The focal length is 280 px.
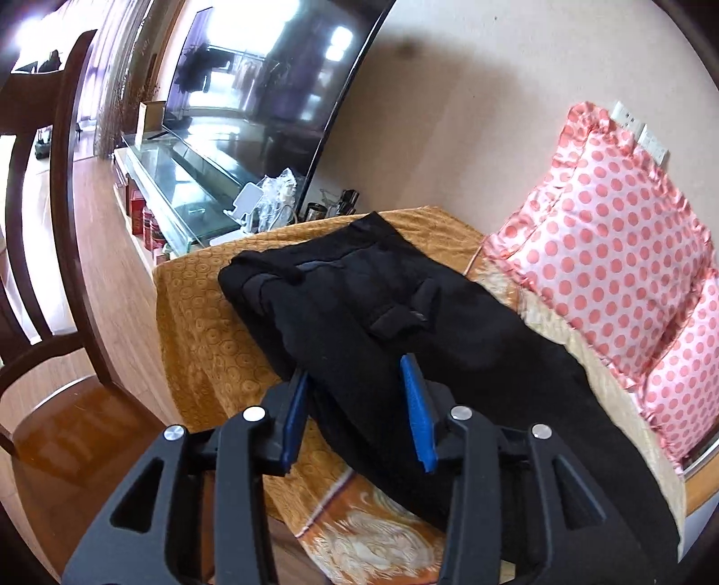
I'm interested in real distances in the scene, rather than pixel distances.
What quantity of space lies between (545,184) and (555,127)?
0.506 ft

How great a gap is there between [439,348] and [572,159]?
580 millimetres

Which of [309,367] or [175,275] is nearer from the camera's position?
[309,367]

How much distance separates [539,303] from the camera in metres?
0.436

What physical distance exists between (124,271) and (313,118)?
1095 mm

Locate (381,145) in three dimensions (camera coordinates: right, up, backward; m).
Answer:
(0.062, 0.418, -0.693)

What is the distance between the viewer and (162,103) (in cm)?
108.6

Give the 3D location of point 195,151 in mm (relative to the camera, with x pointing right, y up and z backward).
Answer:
(-711, 620, -925)

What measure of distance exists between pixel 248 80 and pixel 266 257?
87.1 cm

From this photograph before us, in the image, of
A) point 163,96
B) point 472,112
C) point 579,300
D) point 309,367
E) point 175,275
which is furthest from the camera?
point 163,96

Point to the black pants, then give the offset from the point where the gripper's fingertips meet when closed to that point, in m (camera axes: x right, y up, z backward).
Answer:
[405,324], offset (0.030, 0.015, -0.045)

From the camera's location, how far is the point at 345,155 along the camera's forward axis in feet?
2.486

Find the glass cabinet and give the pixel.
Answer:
(180, 189)

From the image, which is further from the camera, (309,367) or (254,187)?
(254,187)

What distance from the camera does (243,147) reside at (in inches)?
29.67

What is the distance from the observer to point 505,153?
52.7 centimetres

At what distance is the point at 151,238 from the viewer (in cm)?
89.3

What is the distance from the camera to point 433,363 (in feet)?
0.540

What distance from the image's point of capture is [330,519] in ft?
0.348
